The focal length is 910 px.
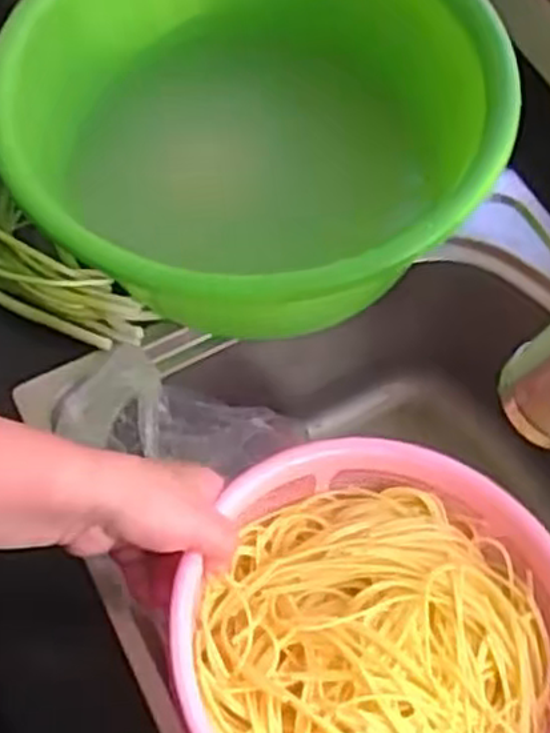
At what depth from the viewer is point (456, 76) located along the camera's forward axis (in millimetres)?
684

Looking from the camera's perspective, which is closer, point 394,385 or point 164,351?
point 164,351

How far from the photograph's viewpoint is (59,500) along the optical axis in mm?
474

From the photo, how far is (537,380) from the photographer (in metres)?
0.452

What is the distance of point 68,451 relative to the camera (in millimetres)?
481

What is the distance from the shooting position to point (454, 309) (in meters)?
0.749

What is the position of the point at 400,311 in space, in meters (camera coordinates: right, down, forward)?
(0.107, -0.048, 0.770)

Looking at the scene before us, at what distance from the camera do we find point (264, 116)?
74.0 centimetres

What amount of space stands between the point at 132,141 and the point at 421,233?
31.8cm

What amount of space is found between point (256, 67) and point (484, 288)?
10.01 inches

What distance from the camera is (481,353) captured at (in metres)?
0.783

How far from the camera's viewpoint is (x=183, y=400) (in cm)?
67.3

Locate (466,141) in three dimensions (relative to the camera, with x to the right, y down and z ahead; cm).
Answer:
(15.4, -18.0, 71.8)

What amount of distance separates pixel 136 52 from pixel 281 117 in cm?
12.5

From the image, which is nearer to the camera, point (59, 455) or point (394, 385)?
point (59, 455)

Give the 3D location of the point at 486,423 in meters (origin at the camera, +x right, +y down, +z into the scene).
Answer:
(0.198, 0.052, 0.842)

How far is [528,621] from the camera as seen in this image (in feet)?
1.892

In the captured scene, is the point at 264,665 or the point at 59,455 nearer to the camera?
the point at 59,455

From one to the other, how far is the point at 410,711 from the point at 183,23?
51.8 centimetres

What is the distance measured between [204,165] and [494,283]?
258 millimetres

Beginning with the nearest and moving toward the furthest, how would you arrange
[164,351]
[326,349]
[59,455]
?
[59,455] < [164,351] < [326,349]

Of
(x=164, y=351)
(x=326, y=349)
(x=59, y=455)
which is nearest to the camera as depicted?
(x=59, y=455)

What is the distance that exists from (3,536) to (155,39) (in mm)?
418
